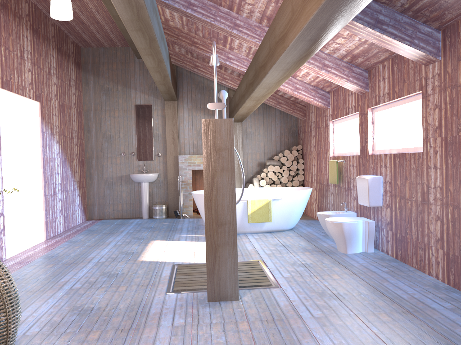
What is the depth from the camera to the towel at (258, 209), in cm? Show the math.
Opposite edges: (259, 199), (259, 222)
Actual size across the line of sight ~ 35.3 cm
Apparent size = 222 - 199 = 23 px
Focal length ~ 400 px
Distance = focal length * actual size / apparent size = 400 * 35.3 / 23 = 613.9 cm
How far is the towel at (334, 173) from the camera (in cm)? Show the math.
Opposite edges: (333, 160), (333, 184)
Actual size across the line of sight ~ 36.5 cm
Apparent size = 184 - 160 = 24 px
Distance = focal length * actual size / apparent size = 400 * 36.5 / 24 = 608.3 cm
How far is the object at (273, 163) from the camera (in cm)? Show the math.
Opposite edges: (266, 162), (281, 163)
Actual size across the line of sight ~ 32.7 cm
Apparent size = sqrt((281 - 266)**2 + (163 - 162)**2) = 15 px
Distance = focal length * actual size / apparent size = 400 * 32.7 / 15 = 872.0 cm
